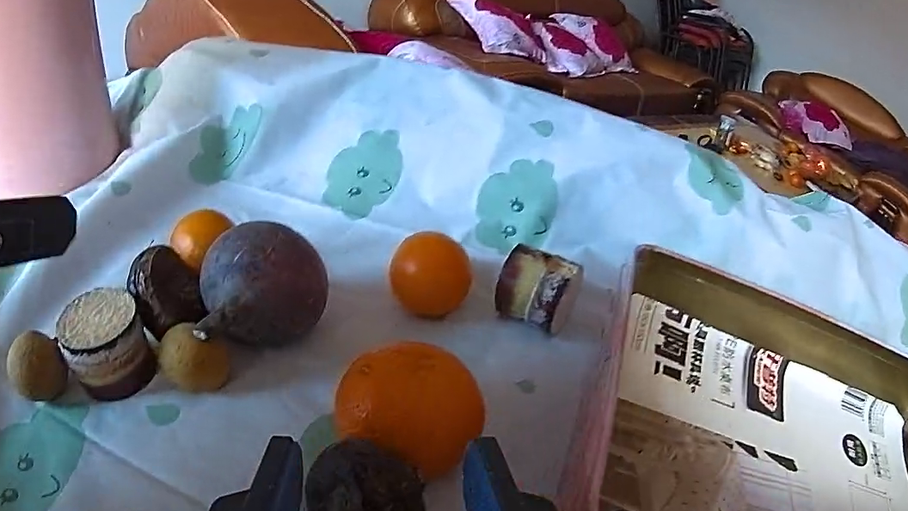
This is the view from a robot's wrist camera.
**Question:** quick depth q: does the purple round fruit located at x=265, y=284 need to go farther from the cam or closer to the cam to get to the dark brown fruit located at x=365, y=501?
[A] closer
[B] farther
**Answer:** A

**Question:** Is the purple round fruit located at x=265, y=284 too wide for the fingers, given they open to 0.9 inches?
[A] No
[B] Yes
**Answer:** B

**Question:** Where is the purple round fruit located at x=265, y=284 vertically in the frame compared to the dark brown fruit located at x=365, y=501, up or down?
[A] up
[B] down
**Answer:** A

